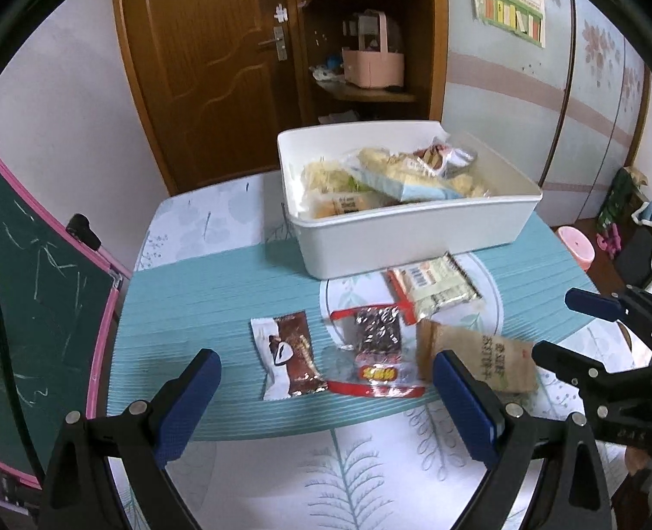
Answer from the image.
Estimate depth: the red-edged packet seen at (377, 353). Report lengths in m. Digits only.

0.210

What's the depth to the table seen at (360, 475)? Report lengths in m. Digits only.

0.155

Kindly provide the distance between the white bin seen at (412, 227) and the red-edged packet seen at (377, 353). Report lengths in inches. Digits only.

4.7

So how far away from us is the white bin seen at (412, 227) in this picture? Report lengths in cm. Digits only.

24.2

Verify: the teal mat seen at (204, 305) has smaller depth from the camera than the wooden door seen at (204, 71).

yes

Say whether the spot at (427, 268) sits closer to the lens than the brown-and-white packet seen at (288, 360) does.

no

